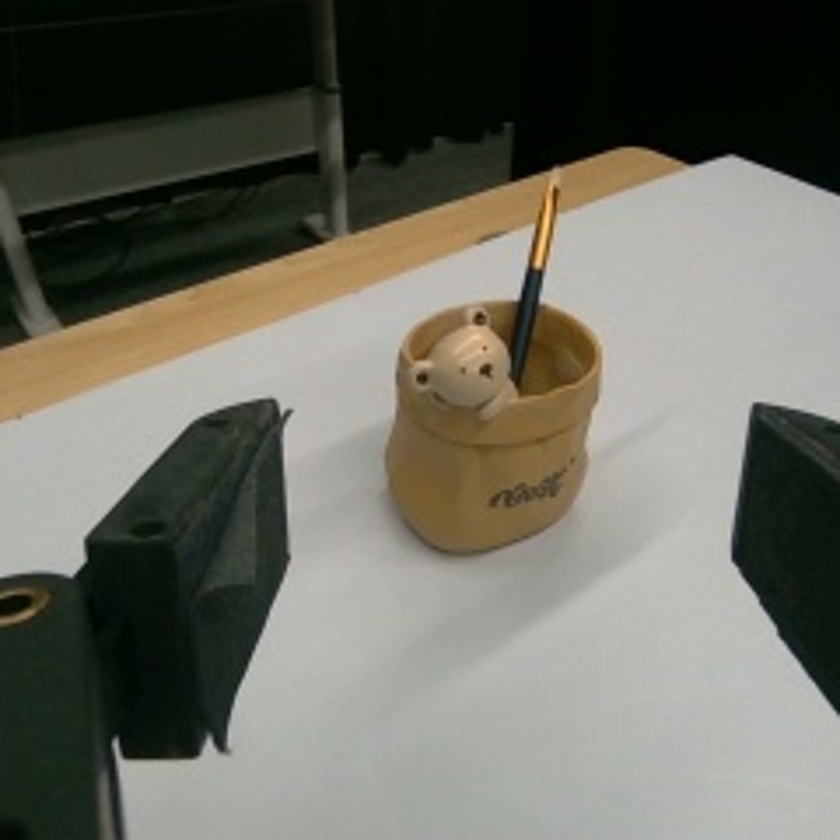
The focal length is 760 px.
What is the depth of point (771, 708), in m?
0.264
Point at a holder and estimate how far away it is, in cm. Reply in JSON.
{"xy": [491, 456], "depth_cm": 27.9}
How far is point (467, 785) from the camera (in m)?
0.241
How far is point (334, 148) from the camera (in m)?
1.768
